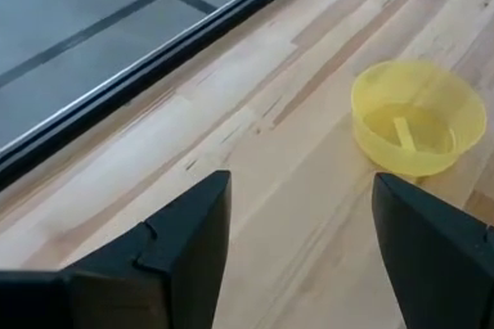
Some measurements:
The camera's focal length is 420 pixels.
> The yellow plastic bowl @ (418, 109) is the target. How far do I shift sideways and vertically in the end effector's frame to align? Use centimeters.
To line the gripper up with the yellow plastic bowl @ (418, 109) in its own frame, it should move 13.7 cm to the right and 7.8 cm down.
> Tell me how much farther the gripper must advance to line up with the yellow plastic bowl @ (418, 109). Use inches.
The yellow plastic bowl @ (418, 109) is 11.9 in ahead.
